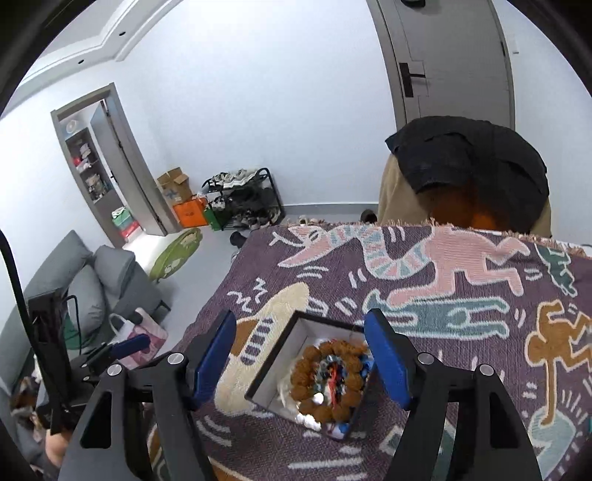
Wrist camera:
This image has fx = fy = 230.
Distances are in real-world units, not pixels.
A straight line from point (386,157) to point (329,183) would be 50 cm long.
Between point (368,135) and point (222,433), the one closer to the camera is point (222,433).
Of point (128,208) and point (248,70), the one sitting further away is point (128,208).
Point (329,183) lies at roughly 170 cm from the camera.
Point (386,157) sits 140 cm from the camera.
